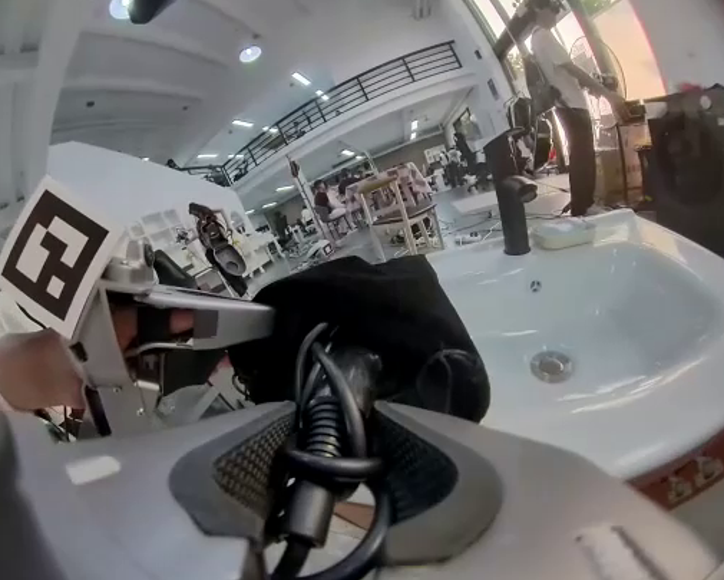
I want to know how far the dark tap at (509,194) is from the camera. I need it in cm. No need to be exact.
The depth is 27 cm.
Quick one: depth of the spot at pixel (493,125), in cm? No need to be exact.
Approximately 394 cm.
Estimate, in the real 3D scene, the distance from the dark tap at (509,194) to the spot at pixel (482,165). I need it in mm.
approx 4806 mm
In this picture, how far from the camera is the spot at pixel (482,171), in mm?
The spot at pixel (482,171) sits about 3923 mm away.
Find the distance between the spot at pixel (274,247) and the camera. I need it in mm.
5014 mm.
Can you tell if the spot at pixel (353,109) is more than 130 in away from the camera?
yes
